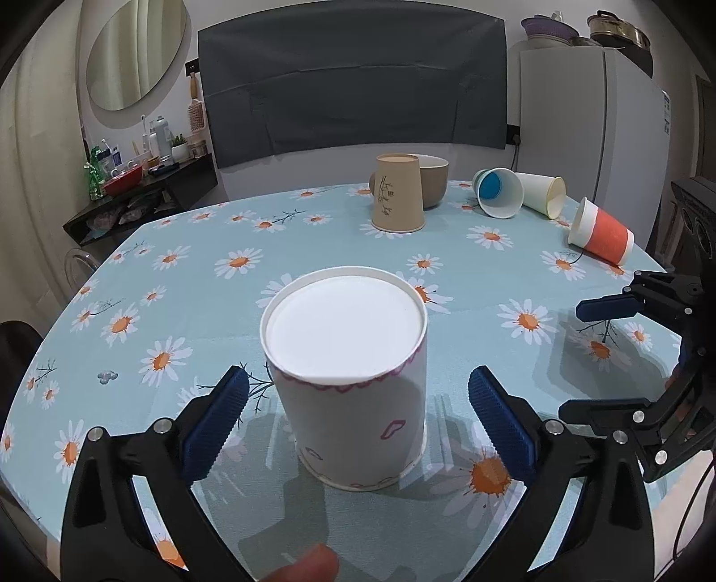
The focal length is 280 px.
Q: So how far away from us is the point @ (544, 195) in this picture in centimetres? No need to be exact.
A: ~34 centimeters
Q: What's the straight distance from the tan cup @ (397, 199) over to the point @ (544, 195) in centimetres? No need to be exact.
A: ~25 centimeters
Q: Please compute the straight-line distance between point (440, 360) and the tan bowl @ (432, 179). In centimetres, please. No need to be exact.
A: ~26 centimeters
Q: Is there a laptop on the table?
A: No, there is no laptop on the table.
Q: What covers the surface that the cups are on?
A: The cups are on a light blue tablecloth with a daisy pattern.
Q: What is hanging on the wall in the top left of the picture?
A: A round mirror
